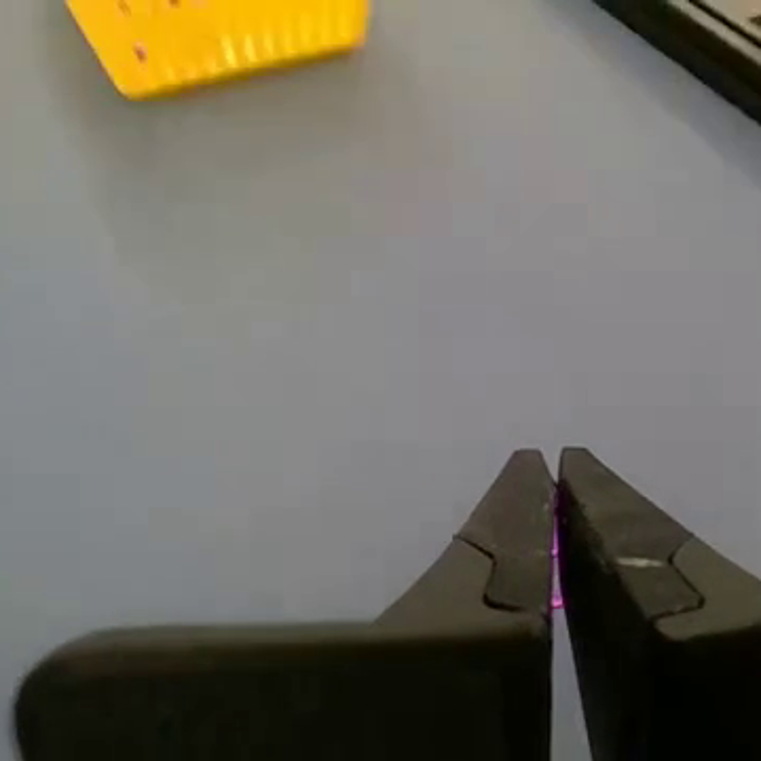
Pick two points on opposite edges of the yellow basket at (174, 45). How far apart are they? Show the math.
Physical span ≈ 8.8 cm
Edges: (94, 49), (349, 49)
Span in the image = 349 - 94 = 255 px
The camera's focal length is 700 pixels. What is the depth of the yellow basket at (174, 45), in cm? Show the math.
Depth = focal length × physical span / span in the image = 700 × 8.8 / 255 = 24.2 cm
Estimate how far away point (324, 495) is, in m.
0.153
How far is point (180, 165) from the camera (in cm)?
22.1
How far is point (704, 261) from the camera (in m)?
0.207
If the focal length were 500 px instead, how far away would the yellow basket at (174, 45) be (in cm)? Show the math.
Depth = focal length × physical span / span in the image = 500 × 8.8 / 255 = 17.3 cm
